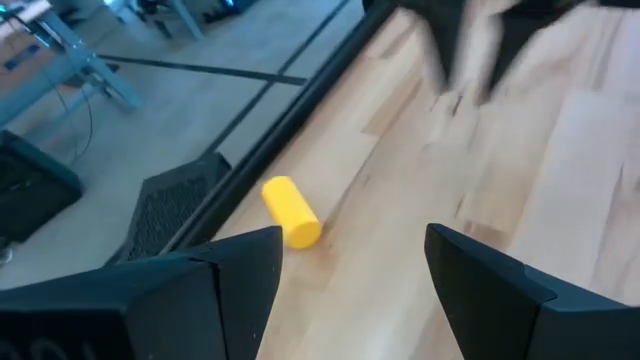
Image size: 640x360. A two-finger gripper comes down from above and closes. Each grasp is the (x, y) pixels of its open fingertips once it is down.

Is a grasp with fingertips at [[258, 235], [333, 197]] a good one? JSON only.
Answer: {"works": true}

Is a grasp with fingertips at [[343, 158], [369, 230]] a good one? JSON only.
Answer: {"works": false, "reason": "misses"}

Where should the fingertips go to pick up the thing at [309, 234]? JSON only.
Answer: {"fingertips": [[268, 229], [317, 197]]}

